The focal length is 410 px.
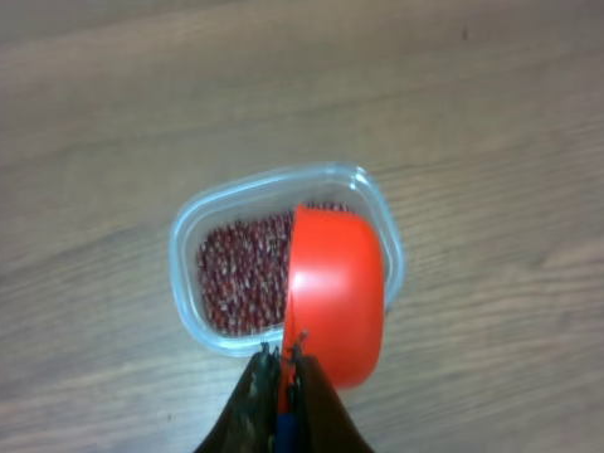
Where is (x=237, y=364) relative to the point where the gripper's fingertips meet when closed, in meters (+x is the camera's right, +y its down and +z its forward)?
(-0.050, 0.076, 0.231)

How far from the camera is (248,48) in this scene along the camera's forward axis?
1.441 ft

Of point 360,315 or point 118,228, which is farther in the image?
point 118,228

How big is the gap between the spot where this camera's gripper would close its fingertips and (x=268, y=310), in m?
0.201

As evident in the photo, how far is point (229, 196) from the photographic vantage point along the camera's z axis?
0.298m

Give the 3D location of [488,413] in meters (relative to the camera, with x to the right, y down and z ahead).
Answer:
(0.144, 0.144, 0.316)

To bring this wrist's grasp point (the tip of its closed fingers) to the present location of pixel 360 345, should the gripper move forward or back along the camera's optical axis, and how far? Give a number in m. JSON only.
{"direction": "forward", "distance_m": 0.020}

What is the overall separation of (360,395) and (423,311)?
0.282ft

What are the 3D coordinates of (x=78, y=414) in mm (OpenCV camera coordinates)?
(-172, 145, 310)

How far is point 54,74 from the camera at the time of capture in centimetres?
42.3

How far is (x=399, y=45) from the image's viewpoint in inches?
17.50

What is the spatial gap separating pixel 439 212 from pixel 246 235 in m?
0.179

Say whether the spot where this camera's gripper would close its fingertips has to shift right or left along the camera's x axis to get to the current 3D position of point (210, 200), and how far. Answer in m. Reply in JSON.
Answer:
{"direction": "left", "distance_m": 0.064}

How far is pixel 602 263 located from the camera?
1.183 feet

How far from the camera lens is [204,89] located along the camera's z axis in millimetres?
419

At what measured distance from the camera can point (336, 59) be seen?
436 millimetres

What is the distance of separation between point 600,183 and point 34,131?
0.552 metres

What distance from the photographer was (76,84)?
41.9 cm

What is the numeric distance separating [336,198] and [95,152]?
9.53 inches

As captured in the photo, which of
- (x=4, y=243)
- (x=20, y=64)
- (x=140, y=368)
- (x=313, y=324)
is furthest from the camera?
(x=20, y=64)

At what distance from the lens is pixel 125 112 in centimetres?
40.7

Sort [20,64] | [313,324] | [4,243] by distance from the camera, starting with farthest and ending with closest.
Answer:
[20,64]
[4,243]
[313,324]

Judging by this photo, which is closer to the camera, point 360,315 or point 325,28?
point 360,315

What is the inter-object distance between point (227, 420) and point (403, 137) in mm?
376

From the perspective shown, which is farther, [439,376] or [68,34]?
[68,34]

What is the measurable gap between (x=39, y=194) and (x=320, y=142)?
0.881 ft

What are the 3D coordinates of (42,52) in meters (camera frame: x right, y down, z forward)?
(-0.282, -0.189, 0.433)
